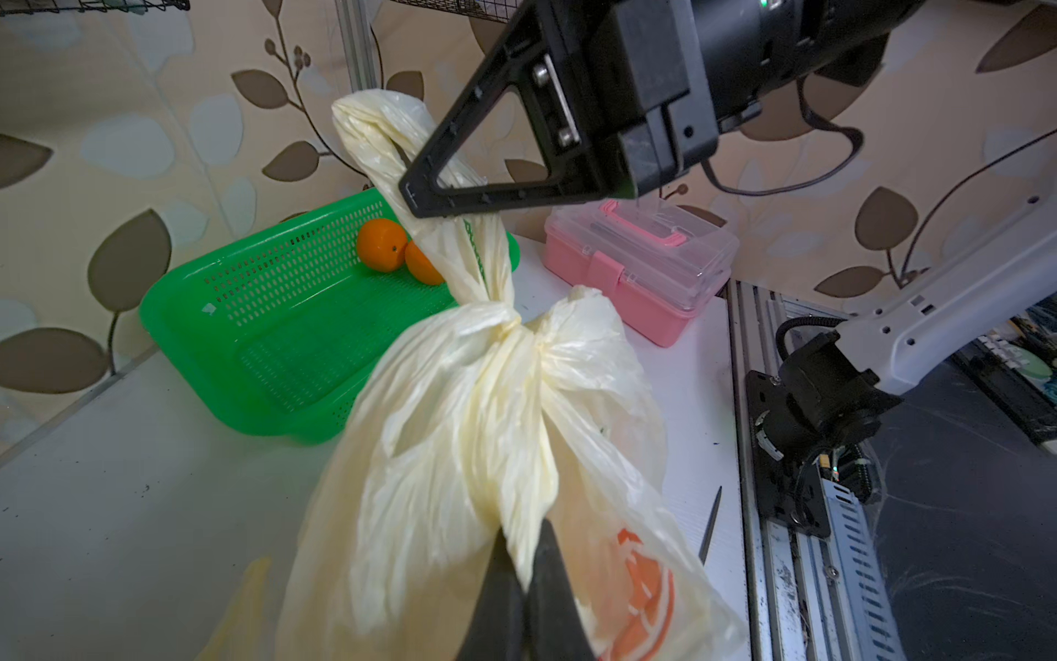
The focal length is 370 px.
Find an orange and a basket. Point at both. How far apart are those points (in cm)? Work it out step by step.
Orange: at (383, 237), depth ≈ 53.8 cm
Basket: at (273, 320), depth ≈ 49.2 cm
Gap in the image plane ≈ 17.3 cm
Depth gap = 53.8 − 49.2 = 4.6 cm
Total distance = √(gap in the image plane² + depth gap²) = √(17.3² + 4.6²) = 17.9 cm
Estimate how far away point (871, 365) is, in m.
0.335
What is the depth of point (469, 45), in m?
0.590
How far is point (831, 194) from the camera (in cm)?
54.6
